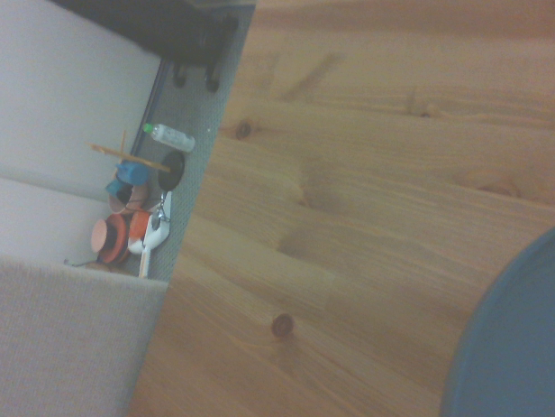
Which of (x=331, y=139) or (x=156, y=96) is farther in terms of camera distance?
(x=156, y=96)

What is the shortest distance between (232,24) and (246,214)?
5.873ft

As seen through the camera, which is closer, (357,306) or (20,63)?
(357,306)

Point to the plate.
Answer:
(523, 346)

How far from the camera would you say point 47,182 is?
7.612 ft

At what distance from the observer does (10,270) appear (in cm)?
54.9

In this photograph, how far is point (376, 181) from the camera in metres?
0.454

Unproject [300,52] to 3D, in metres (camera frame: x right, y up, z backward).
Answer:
(0.024, 0.160, -0.564)

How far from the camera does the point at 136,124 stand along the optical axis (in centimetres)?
253.7

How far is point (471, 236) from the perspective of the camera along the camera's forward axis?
38.5cm

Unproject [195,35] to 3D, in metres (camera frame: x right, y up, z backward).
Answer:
(-0.313, 0.658, -2.095)

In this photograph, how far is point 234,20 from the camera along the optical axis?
86.32 inches

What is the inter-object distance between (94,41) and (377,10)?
6.798 ft

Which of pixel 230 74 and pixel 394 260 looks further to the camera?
pixel 230 74

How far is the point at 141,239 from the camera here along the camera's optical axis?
219.0 centimetres

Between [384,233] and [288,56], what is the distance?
0.239m

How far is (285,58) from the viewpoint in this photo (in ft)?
1.901

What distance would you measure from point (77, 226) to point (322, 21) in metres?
2.133
